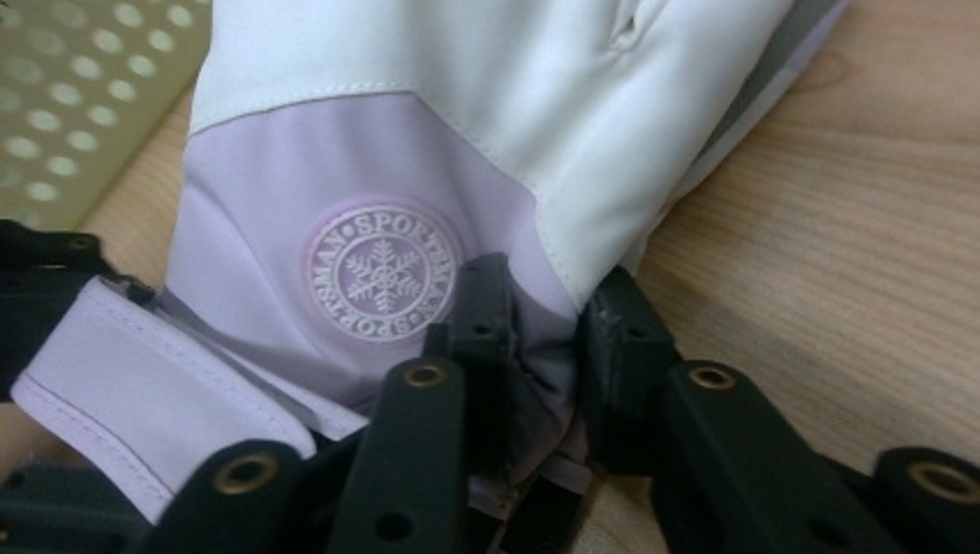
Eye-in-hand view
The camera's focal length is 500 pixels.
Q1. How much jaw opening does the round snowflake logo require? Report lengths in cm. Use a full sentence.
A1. In reality, the round snowflake logo is 2.5 centimeters wide.

